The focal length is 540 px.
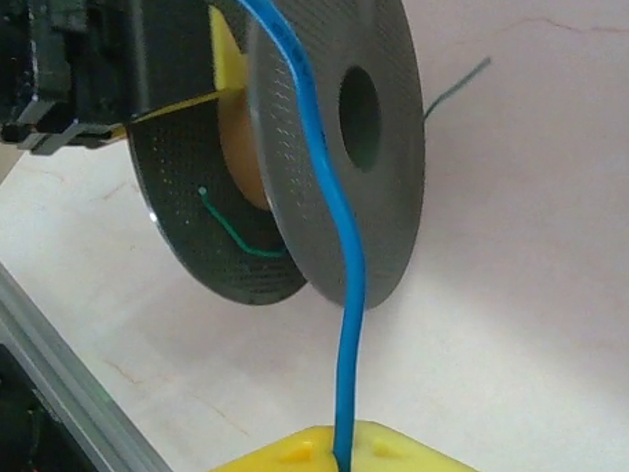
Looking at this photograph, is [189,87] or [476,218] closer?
[189,87]

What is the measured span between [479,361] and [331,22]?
20.6 cm

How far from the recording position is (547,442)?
0.28 meters

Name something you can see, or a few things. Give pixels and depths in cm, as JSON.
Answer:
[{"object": "table", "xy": [560, 275], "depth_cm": 31.3}]

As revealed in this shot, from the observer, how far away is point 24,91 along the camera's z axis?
0.629 ft

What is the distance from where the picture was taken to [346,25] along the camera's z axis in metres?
0.25

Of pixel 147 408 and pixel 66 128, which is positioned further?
pixel 147 408

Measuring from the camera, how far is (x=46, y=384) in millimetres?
458

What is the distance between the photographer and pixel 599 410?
28.0 cm

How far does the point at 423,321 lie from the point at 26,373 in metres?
0.35

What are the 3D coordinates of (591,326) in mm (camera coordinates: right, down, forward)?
(157, 51, 296)

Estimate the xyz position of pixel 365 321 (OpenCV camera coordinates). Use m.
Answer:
(0.034, 0.057, 0.357)

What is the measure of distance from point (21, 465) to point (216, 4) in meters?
0.37

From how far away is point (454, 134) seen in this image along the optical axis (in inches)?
14.86

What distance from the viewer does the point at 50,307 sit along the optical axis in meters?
0.49

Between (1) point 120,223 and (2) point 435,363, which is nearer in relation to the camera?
(2) point 435,363

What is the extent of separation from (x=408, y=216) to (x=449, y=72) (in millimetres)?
136

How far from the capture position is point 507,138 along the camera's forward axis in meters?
0.36
